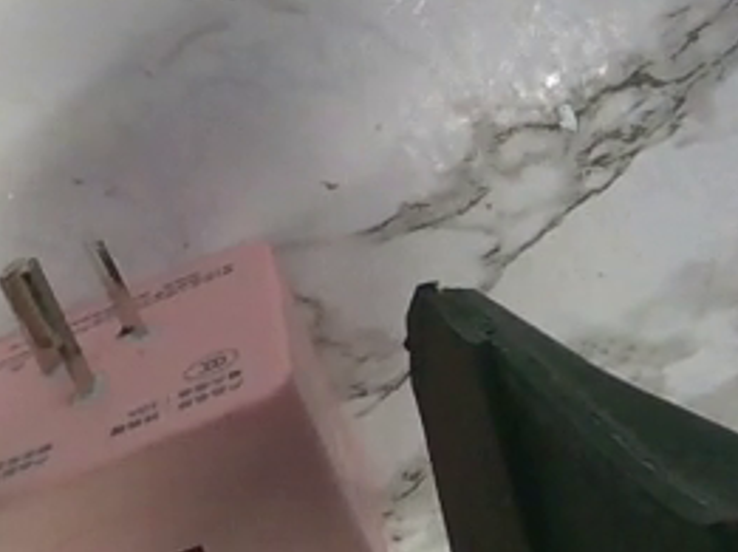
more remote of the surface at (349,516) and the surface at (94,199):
The surface at (94,199).
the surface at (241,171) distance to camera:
7 inches.
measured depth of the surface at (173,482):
5 inches.
